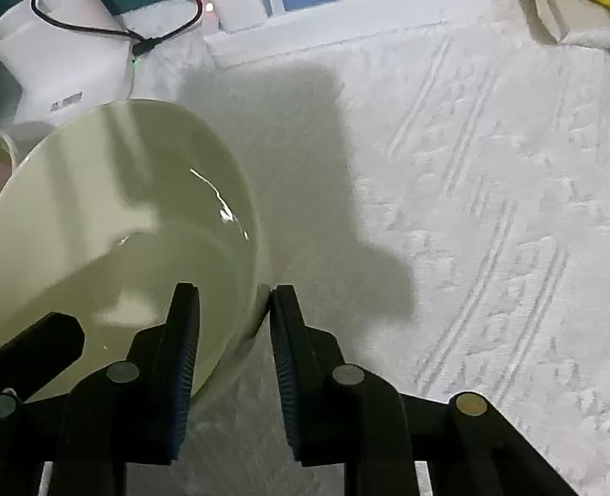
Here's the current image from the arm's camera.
Where in the image can you see the textured cloth? Return JSON. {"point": [504, 219]}
For this image, determine the depth of point (547,167). In cm, please. No need to be exact. Return JSON. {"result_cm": 17}
